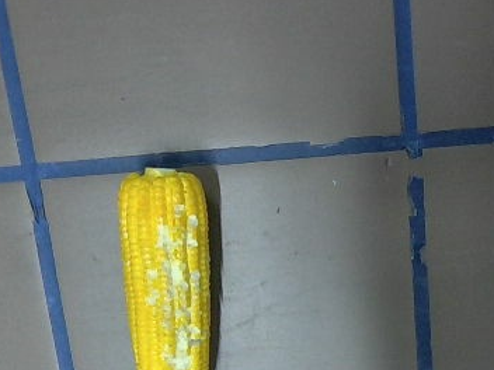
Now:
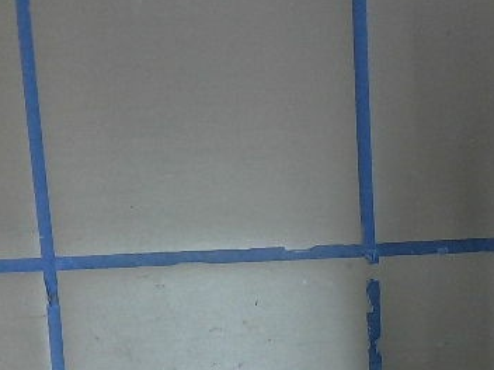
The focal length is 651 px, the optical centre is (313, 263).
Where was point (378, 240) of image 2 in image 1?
[421, 129]
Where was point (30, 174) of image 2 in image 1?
out of view
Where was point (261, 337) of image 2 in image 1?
[286, 250]
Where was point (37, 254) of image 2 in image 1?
[15, 161]
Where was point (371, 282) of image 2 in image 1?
[413, 180]
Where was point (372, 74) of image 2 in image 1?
out of view
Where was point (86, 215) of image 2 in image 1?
[69, 112]
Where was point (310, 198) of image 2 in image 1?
[339, 79]
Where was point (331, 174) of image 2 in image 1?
[364, 48]
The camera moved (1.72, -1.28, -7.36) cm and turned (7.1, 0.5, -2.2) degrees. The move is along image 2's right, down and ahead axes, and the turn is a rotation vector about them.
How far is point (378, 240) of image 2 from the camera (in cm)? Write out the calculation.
Same point in image 1: (421, 129)
Lens distortion: small
Corrected for the turn = (421, 129) rotated by (-7.1, -0.5, 2.2) degrees = (417, 216)
Disparity in x = 417 - 378 = 39 px
Pixels from centre = 417 - 313 = 104 px
Depth = (focal length × move right - pixels from centre × move ahead) / disparity = (651 × 1.72 - 104 × (-7.36)) / 39 = (1119.72 - (-765.44)) / 39 = 1885.16 / 39 = 48.3 cm
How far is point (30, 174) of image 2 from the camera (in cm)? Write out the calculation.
Same point in image 1: out of view, so can't triangulate
Depth by eye ≈ 47.8 cm
